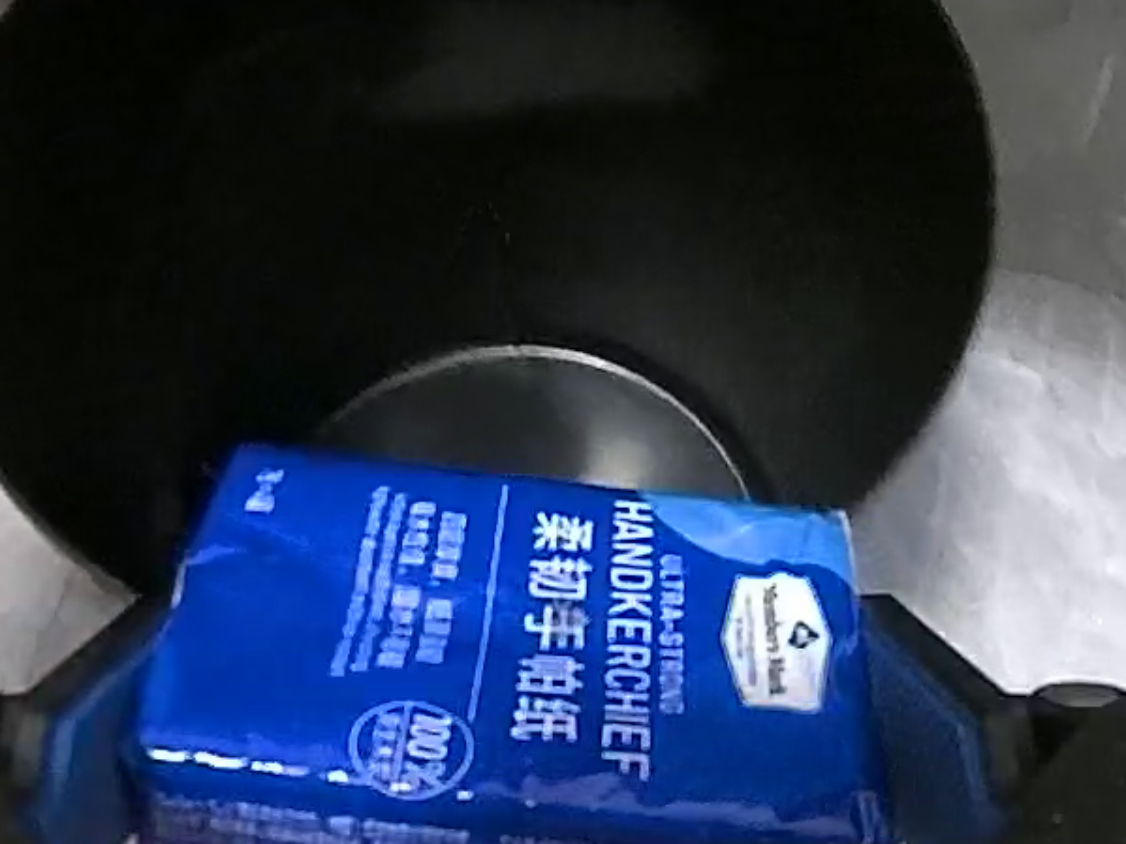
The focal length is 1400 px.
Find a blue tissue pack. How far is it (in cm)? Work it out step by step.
Position in the image: (489, 709)
Endpoints: (145, 670), (879, 753)
Size in pixels = sqrt((879 - 145)**2 + (753 - 670)**2) = 739 px
Actual size ~ 6.3 cm
Distance from the camera = focal length * actual size / size in pixels = 1400 * 6.3 / 739 = 11.9 cm
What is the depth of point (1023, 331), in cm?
55.2
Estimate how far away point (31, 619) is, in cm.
51.0
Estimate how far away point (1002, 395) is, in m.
0.538
